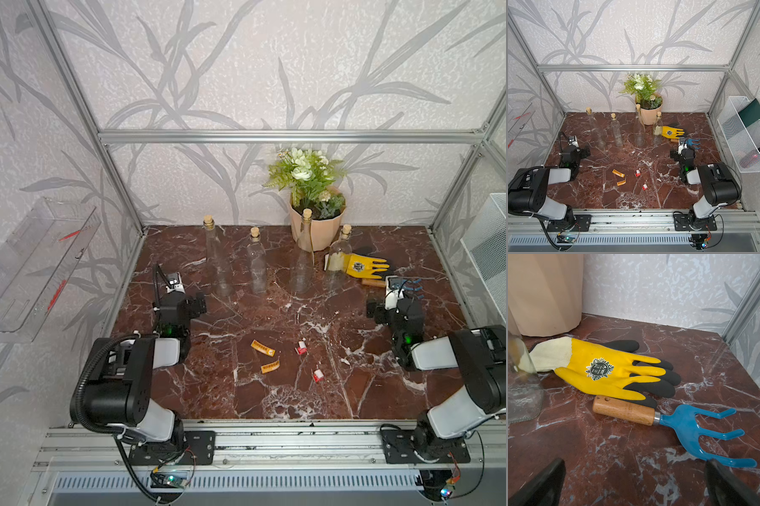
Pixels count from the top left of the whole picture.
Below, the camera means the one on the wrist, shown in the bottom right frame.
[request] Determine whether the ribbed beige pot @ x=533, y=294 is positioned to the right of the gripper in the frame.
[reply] No
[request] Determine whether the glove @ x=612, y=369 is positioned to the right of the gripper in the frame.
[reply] No
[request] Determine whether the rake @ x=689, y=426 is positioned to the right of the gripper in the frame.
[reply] Yes
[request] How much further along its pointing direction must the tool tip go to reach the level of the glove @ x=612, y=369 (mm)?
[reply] ~152mm
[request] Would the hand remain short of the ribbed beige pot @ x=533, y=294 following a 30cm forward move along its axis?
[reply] No
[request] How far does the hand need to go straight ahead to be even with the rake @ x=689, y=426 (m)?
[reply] ~0.087m
